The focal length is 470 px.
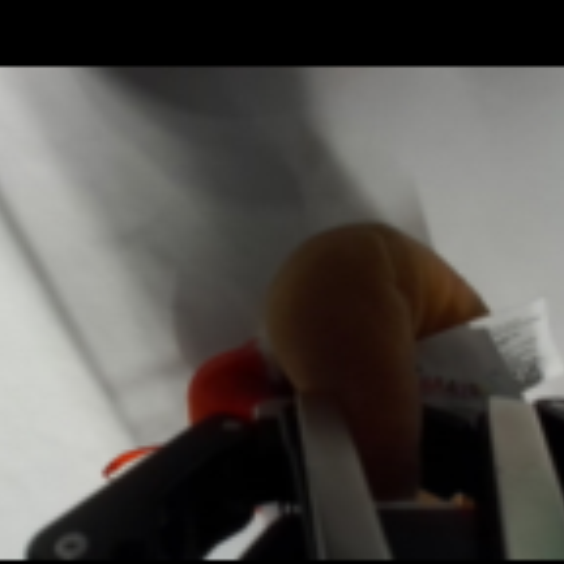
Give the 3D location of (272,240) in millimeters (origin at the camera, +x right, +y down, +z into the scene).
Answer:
(-5, -18, 209)

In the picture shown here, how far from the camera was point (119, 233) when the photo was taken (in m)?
0.201

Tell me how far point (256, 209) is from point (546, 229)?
12.5cm

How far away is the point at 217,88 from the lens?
19.0 cm

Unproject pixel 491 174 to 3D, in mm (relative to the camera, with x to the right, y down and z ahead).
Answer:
(85, -44, 211)

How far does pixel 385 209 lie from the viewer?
8.28 inches

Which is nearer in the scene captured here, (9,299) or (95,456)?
(9,299)

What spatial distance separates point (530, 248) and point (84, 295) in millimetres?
198

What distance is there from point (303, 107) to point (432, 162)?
58mm

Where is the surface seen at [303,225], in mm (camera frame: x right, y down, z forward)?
(9, -24, 209)

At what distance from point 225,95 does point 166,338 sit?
107mm

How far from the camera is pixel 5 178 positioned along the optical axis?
190 mm

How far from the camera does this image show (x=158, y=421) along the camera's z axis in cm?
22.7

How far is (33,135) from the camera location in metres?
0.187

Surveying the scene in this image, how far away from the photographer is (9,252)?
7.79 inches

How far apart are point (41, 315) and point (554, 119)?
23.2cm

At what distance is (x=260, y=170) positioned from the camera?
200 millimetres

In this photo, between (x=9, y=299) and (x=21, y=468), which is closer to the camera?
(x=9, y=299)

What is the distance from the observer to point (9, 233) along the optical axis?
0.642 feet

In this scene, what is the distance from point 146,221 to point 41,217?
0.045 meters

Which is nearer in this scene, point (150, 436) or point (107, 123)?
point (107, 123)
